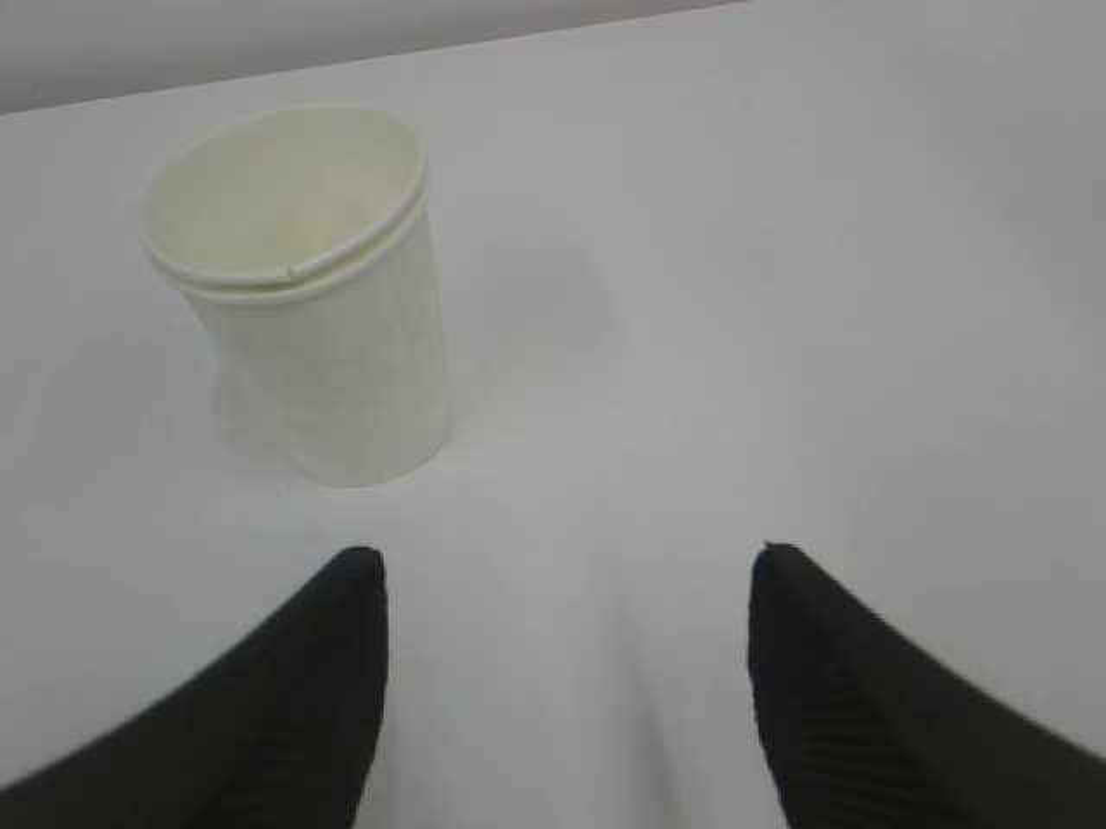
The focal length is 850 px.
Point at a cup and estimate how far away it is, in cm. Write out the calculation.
Pixel: (286, 225)
Opposite edges: (275, 112), (311, 478)
Apparent size = √((311 − 275)² + (478 − 112)²) = 368 px
Real size ≈ 10.2 cm
Distance from the camera = focal length × real size / apparent size = 850 × 10.2 / 368 = 23.6 cm
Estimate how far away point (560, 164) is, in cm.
36.4
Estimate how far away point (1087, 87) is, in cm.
37.0
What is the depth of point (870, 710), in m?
0.079
